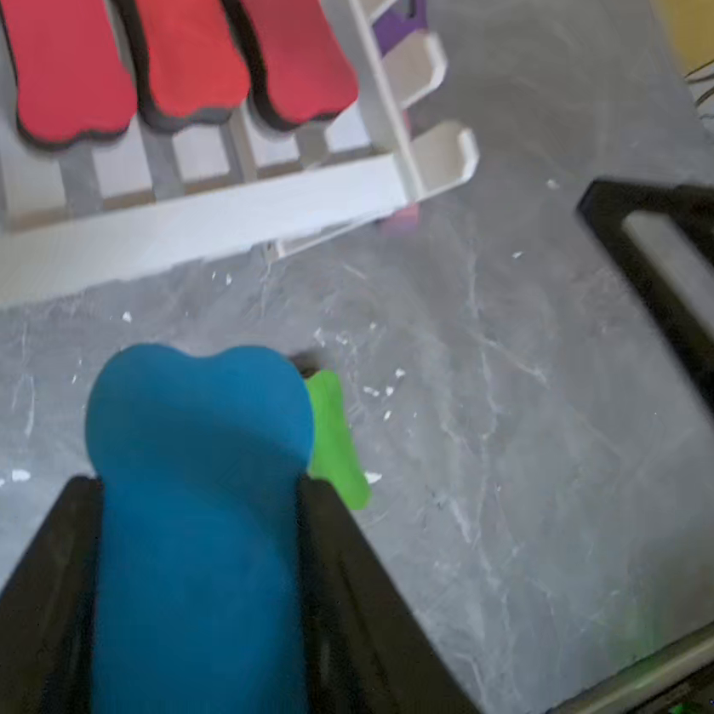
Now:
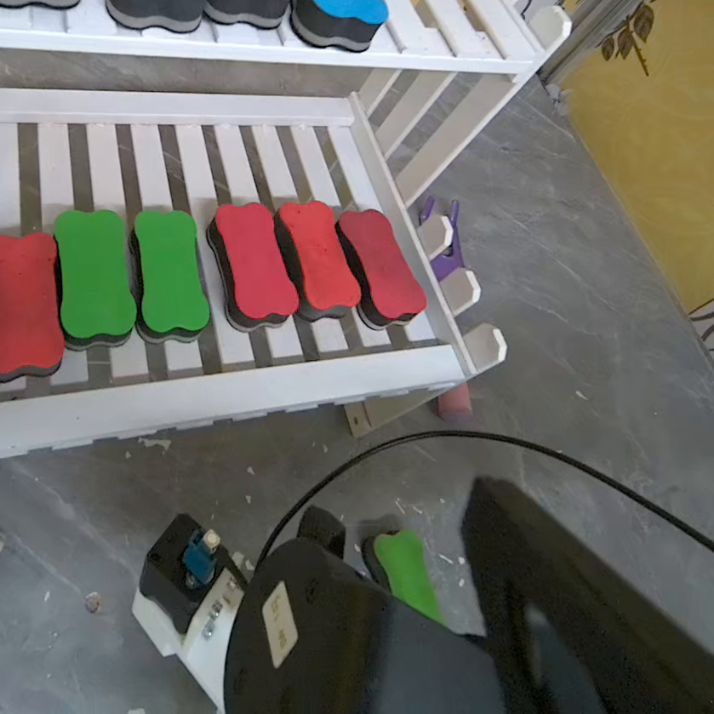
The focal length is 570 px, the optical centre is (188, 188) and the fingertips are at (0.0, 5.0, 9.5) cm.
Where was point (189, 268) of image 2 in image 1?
out of view
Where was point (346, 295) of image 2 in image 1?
[225, 89]
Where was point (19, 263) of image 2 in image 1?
out of view
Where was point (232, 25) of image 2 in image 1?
out of view
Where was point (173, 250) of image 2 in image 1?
out of view
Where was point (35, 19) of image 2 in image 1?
out of view
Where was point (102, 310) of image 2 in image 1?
out of view
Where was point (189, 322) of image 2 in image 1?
out of view
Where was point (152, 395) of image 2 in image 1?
out of view
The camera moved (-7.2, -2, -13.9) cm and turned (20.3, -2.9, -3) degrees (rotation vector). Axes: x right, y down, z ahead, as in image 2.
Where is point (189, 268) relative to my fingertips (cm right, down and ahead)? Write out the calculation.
In image 1: out of view, so can't triangulate
Depth by eye ≈ 32.3 cm
Right of the camera ≈ 0.1 cm
Down from the camera ≈ 4.2 cm
Offset = (right, down, depth) − fingertips = (0.1, 4.2, 32.3) − (0.0, 5.0, 9.5) = (0.1, -0.8, 22.8) cm
Would the fingertips close on that exact spot? no
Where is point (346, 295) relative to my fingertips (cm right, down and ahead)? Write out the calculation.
In image 1: (225, 89)
Lens distortion: small
With the camera's turn undone = (225, 89) rotated by (-20.3, 2.9, 3) degrees = (254, 296)
Parallax in x = 254 − 346 = -92 px
Pixels from centre = 254 − 188 = 66 px
Depth = (focal length × move right − pixels from centre × move ahead) / parallax = (570 × (-7.2) − 66 × (-13.9)) / (-92) = (-4104 − (-917.4)) / (-92) = -3186.6 / (-92) = 34.6 cm
Right of the camera ≈ 9.6 cm
Down from the camera ≈ 6.1 cm
Offset = (right, down, depth) − fingertips = (9.6, 6.1, 34.6) − (0.0, 5.0, 9.5) = (9.6, 1.1, 25.1) cm
Would the fingertips close on that exact spot? no
